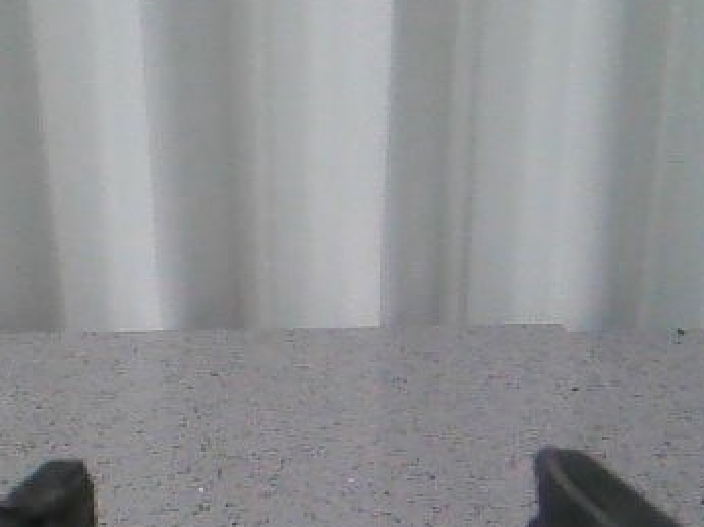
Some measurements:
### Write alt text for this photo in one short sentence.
Two dark gripper fingers reach over an empty, speckled grey surface in front of a pale backdrop with vertical folds.

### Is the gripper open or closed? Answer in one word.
Open

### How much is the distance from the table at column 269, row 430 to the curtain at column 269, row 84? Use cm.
23.0

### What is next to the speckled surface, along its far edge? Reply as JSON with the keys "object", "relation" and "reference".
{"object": "pale wall or curtain with vertical folds", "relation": "next to the far edge of", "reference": "speckled surface"}

